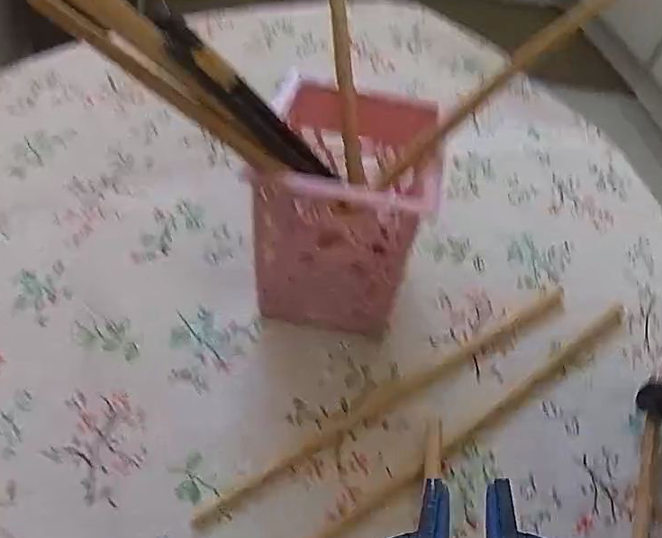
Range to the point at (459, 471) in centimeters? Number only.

24.2

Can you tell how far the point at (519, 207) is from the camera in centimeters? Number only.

36.0

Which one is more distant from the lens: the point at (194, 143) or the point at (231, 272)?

point at (194, 143)

